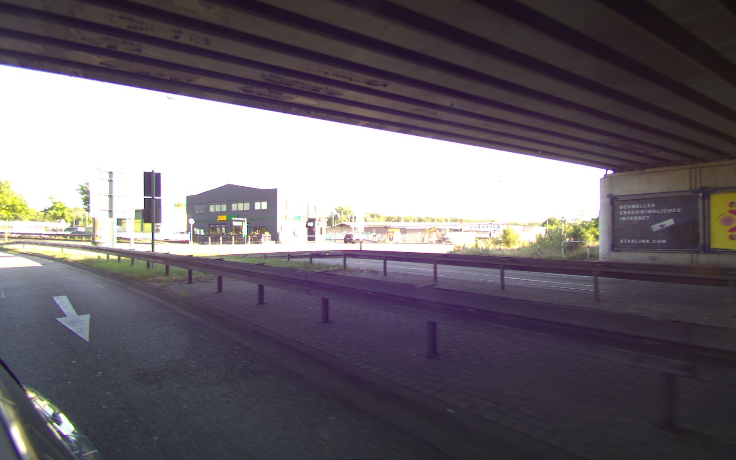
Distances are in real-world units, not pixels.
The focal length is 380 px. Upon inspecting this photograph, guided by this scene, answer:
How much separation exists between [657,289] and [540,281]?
303 cm

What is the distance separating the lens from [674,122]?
12.5 metres

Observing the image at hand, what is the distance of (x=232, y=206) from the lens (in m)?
55.4

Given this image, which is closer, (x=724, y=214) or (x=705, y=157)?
(x=724, y=214)

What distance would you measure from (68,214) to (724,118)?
7228cm

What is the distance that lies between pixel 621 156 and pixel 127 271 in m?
21.0

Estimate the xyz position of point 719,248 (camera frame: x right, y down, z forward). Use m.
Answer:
(16.04, 0.85, 17.16)

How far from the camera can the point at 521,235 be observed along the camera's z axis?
38.6 metres

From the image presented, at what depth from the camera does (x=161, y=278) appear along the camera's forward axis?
1077 cm

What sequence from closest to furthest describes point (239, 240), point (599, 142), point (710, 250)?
point (599, 142)
point (710, 250)
point (239, 240)

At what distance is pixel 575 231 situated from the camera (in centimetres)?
2621

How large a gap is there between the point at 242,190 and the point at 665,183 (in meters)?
48.2

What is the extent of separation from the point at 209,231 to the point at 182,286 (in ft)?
169

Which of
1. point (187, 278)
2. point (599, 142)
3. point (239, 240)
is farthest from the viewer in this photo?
point (239, 240)

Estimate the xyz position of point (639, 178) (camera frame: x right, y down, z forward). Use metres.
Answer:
(14.17, -2.52, 19.57)

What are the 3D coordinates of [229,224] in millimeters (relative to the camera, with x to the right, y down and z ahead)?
(-19249, -536, 55524)

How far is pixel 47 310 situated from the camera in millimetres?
7362

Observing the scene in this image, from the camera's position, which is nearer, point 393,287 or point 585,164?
point 393,287

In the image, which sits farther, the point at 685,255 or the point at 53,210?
the point at 53,210

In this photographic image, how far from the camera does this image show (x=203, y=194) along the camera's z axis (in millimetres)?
57887

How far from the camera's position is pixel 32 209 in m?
44.4

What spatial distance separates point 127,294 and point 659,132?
18912mm

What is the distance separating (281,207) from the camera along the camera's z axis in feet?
172
